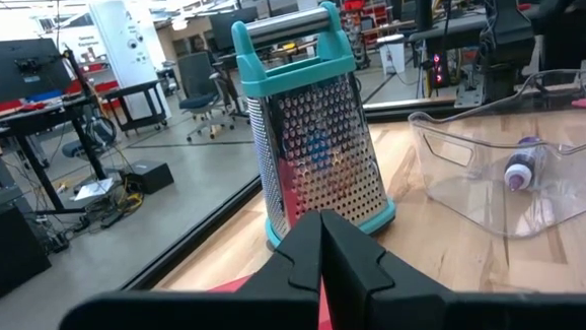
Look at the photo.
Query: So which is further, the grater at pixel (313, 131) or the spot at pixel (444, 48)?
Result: the spot at pixel (444, 48)
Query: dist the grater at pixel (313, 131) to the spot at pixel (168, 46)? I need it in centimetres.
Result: 551.2 cm
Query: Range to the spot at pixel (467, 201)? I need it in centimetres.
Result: 39.2 cm
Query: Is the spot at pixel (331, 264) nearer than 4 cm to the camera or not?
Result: no
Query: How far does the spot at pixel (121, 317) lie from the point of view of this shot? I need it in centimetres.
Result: 3.5 cm
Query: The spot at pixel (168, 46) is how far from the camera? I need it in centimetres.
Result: 513.1 cm
